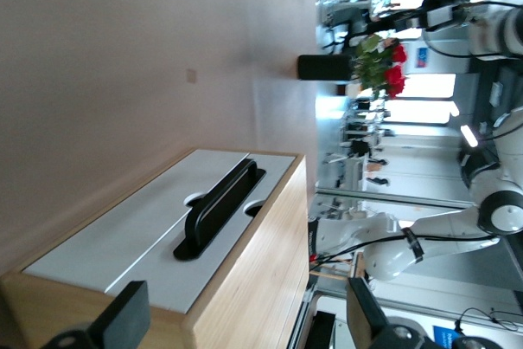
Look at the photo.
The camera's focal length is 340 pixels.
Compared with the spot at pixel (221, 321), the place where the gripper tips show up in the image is higher.
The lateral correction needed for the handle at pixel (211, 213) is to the left.
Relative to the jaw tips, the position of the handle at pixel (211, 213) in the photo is higher.
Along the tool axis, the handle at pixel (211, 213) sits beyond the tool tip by 20 centimeters.
